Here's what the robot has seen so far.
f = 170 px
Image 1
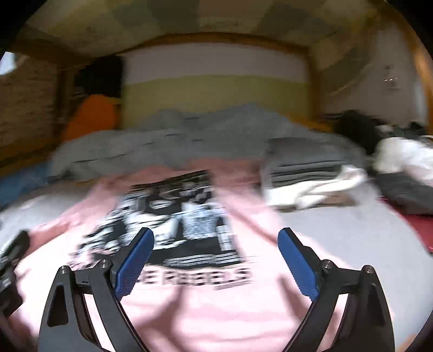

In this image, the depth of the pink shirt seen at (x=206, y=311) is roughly 4.2 inches.
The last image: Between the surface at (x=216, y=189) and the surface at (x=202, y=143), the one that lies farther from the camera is the surface at (x=202, y=143).
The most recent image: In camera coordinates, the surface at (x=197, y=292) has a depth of 5.1 inches.
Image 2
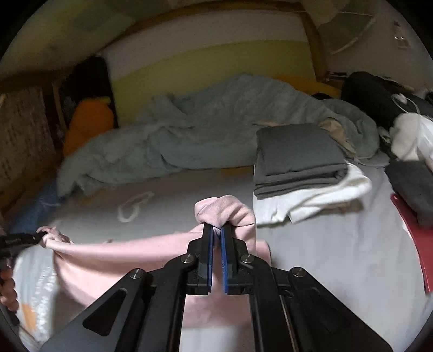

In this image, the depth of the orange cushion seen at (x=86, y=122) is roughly 30.1 inches.
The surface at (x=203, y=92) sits 31.6 inches from the camera.
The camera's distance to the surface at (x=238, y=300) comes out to 6.4 inches.
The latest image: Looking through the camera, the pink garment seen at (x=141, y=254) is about 4.5 inches away.
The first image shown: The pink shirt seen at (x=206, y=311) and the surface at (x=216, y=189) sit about 10.2 inches from each other.
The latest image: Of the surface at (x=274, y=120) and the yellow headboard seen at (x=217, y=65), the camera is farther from the yellow headboard seen at (x=217, y=65).
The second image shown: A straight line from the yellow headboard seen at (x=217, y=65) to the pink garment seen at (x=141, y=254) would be 41.6 inches long.
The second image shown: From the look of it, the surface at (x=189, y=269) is 2.9 inches from the camera.
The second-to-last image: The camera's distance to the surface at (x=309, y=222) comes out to 9.1 inches.
